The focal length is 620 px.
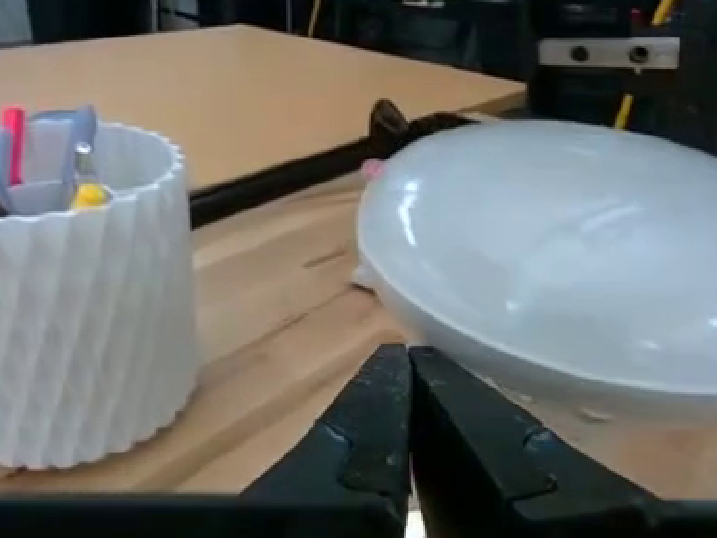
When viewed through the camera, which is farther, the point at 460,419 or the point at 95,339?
the point at 95,339

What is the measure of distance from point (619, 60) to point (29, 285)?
22.4 cm

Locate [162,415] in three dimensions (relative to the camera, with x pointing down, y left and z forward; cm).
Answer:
(6.5, 8.7, 27.1)

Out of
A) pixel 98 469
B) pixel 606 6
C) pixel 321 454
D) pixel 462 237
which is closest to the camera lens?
pixel 321 454

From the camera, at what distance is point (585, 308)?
4.54 inches

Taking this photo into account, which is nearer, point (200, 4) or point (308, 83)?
point (308, 83)

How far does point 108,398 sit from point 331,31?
2062 millimetres

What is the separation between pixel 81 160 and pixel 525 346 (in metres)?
0.178

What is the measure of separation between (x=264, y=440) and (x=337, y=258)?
0.575 feet

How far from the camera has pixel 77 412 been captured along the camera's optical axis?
0.241m

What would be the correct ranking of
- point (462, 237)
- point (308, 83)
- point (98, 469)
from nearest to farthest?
1. point (462, 237)
2. point (98, 469)
3. point (308, 83)

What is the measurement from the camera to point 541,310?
0.115 m

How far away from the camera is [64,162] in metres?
0.275

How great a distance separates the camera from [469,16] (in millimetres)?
1852

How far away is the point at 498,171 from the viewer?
0.153 m

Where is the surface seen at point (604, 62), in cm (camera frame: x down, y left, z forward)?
(-7.6, -9.1, 23.1)

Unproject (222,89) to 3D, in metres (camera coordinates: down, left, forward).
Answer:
(-0.238, 0.181, 0.814)

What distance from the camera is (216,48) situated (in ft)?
3.471

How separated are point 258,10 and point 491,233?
7.626 ft

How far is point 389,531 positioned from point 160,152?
0.860 ft

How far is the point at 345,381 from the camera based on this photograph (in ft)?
1.053

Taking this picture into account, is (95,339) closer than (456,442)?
No

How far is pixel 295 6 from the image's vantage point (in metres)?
2.108
